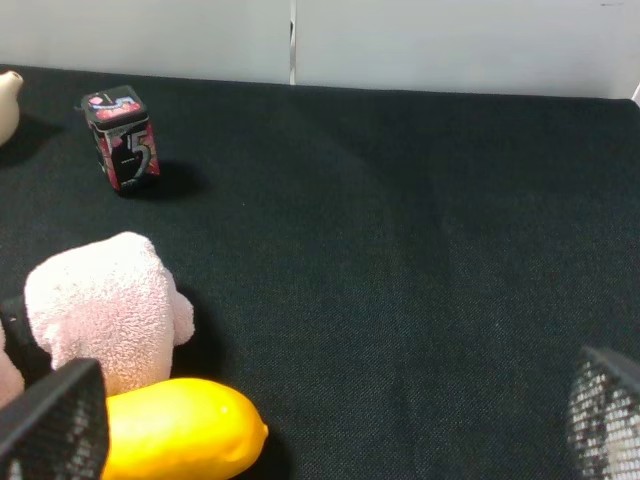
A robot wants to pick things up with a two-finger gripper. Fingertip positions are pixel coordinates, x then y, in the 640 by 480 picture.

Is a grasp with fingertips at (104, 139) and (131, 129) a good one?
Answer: No

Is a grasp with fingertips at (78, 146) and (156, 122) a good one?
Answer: Yes

